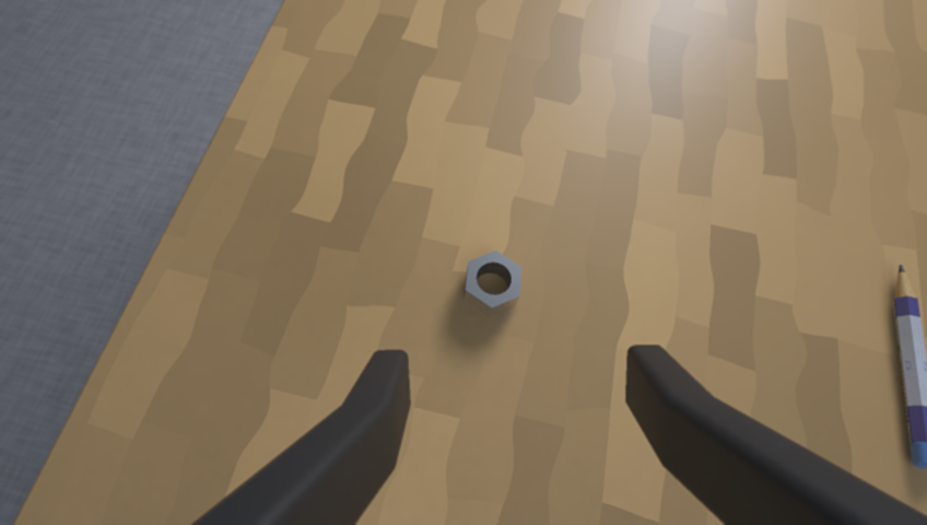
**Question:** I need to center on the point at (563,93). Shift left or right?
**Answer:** Easy: right.

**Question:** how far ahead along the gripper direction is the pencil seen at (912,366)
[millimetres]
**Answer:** Approximately 113 millimetres.

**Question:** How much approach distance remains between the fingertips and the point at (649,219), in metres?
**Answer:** About 0.160 metres.

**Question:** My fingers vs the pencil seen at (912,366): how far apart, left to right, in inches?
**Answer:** It comes to 7.8 inches right.

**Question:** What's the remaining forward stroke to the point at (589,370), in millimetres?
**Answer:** 107 millimetres or so.

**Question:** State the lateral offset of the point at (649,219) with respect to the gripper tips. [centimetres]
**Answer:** From here, 8.3 centimetres right.

